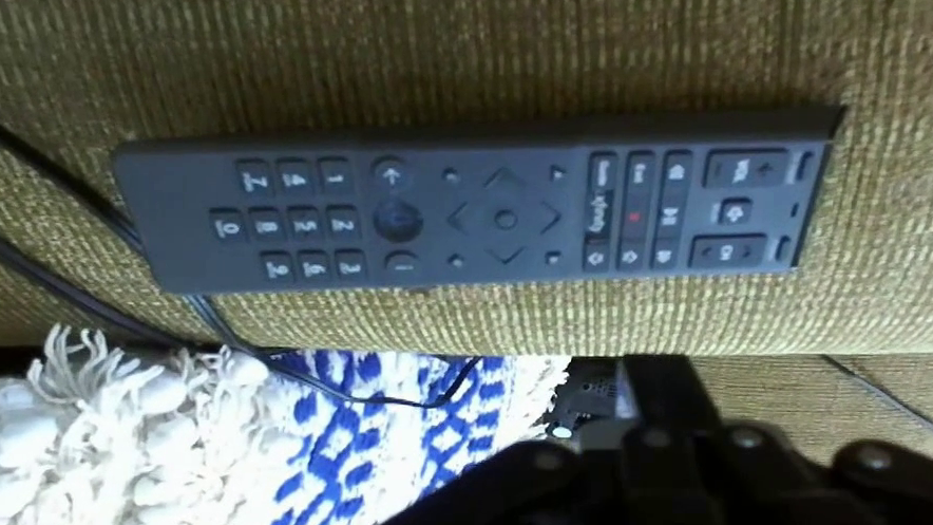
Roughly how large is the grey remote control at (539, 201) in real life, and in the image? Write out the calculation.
Actual span ≈ 16.9 cm
Opposite edges: (135, 221), (816, 188)
Span in pixels = √((816 - 135)² + (221 - 188)²) = 682 px
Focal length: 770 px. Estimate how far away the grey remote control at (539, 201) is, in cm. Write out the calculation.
Distance = focal length · actual span / span in pixels = 770 · 16.9 / 682 = 19.1 cm
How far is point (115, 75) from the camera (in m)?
0.196
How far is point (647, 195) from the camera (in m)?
0.193
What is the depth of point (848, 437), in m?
0.585
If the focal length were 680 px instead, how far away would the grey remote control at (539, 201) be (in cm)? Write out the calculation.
Distance = focal length · actual span / span in pixels = 680 · 16.9 / 682 = 16.9 cm
